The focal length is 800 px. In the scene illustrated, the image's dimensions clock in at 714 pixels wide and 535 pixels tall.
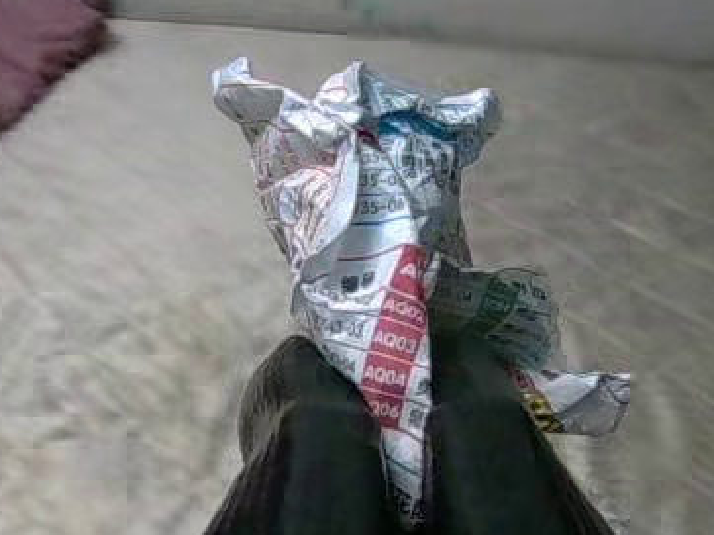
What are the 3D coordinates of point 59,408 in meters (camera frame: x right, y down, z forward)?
(-0.231, 0.110, 0.603)

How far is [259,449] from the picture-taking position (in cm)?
7.0

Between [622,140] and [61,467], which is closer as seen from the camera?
[61,467]

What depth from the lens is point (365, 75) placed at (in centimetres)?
9.8

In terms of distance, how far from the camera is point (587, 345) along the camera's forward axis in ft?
2.319

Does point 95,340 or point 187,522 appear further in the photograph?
point 95,340

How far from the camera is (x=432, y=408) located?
73 mm

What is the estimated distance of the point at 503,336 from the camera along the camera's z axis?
0.108 metres

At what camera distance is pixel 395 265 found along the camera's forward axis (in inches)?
3.30

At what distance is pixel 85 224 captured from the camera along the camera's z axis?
82.5cm

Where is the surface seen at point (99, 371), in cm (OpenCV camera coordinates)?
(-21.2, 8.6, 64.0)

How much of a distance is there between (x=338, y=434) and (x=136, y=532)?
0.495 metres

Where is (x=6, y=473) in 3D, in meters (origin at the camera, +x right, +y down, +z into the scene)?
(-0.249, 0.146, 0.546)

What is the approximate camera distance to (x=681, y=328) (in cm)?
74.1

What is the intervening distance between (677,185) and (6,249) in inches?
29.71

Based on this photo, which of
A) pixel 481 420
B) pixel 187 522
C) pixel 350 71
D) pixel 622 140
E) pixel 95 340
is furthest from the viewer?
pixel 622 140

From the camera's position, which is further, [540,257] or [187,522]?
[540,257]

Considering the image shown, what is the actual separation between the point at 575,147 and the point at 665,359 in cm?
40.7

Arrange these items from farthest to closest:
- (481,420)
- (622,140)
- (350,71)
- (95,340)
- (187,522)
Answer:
(622,140) → (95,340) → (187,522) → (350,71) → (481,420)

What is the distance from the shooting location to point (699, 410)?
2.129ft

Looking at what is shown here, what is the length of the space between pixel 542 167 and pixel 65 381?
0.620 meters

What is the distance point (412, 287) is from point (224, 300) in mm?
660

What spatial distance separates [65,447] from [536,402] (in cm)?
53.4
